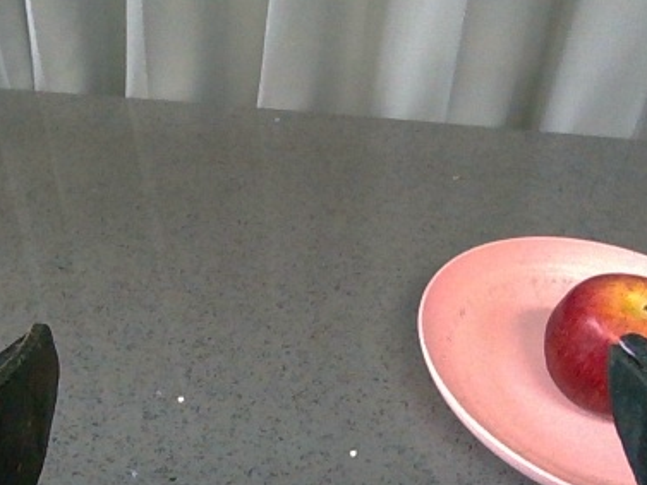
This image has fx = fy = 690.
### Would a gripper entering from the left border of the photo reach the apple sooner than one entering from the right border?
no

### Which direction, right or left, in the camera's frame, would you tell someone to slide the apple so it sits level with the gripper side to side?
left

